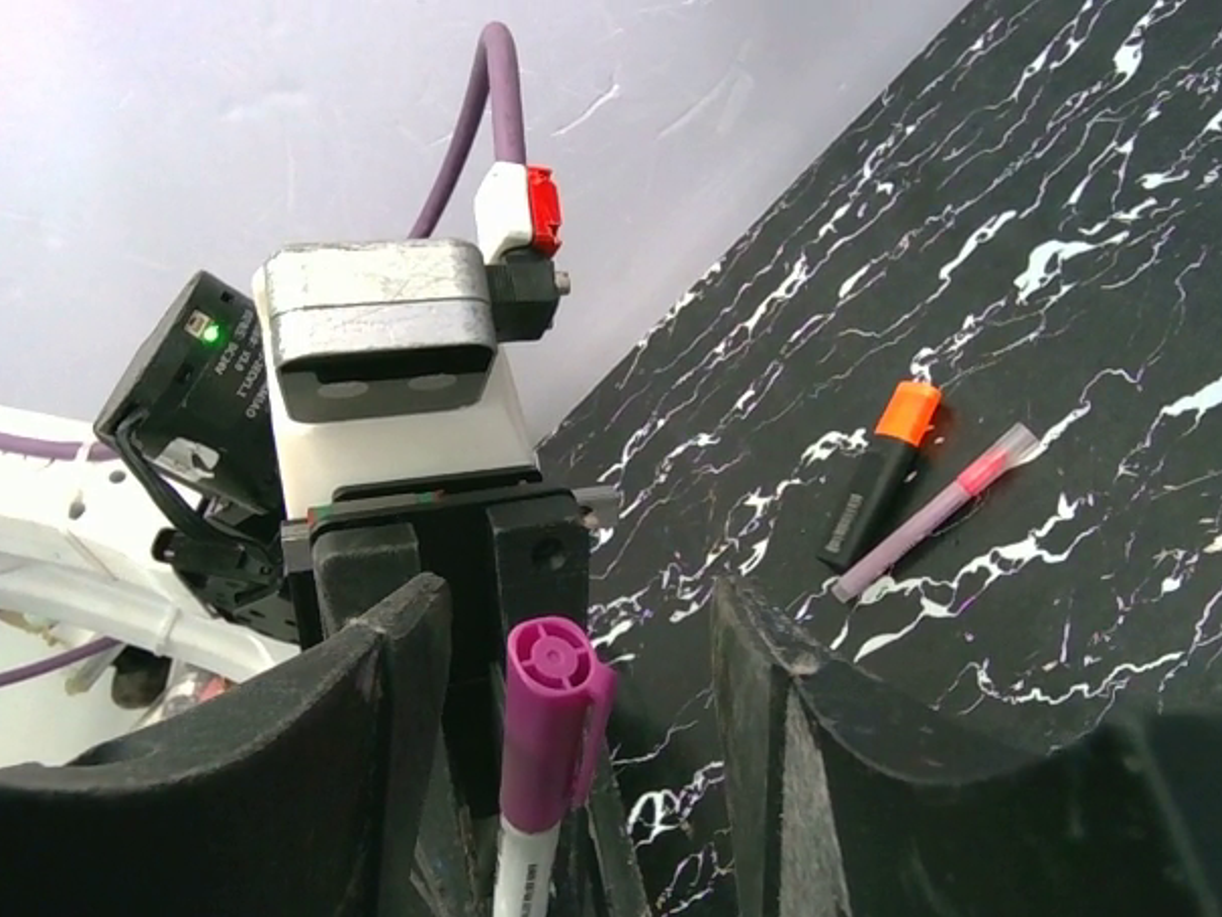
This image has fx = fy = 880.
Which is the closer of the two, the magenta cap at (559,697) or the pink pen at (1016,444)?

magenta cap

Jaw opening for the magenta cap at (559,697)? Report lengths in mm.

14

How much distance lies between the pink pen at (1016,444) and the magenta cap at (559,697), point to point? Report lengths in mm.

352

